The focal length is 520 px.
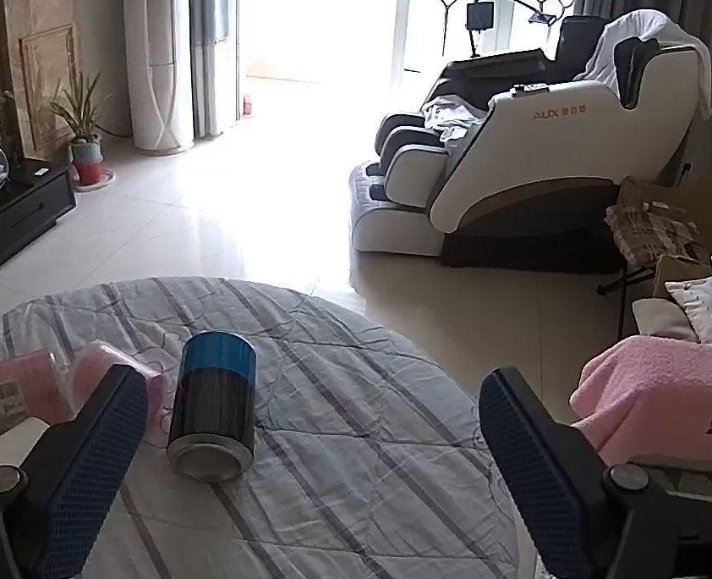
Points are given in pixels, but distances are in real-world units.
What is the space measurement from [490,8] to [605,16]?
628 mm

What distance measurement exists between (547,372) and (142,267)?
55.60 inches

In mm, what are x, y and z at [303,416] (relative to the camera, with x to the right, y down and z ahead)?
(-43, 109, 435)

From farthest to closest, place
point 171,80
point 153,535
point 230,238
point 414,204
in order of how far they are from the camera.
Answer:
point 171,80, point 230,238, point 414,204, point 153,535

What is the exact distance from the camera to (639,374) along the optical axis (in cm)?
73.1

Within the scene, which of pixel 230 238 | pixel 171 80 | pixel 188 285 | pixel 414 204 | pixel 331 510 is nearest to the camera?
pixel 331 510

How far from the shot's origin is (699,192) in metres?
1.65

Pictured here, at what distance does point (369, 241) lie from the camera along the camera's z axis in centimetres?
192.5

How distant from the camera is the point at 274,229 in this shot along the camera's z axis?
2.06 m

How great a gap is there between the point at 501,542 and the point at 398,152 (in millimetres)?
1544

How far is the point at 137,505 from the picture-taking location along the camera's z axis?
0.34m

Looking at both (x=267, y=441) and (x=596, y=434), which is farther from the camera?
(x=596, y=434)

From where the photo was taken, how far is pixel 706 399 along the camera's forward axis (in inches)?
27.13

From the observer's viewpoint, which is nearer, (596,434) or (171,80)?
(596,434)

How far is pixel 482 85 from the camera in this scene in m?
1.99

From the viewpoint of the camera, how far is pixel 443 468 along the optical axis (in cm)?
40.0

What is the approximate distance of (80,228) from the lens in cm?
192.2

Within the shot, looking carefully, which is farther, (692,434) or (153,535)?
(692,434)

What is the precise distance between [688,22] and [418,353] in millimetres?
2458

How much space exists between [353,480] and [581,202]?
1.65 meters

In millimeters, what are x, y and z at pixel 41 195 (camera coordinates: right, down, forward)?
(-1243, -350, 1772)

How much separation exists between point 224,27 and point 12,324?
2.61m

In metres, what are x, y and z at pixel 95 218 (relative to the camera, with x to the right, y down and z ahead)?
(-1.089, -0.282, 1.986)
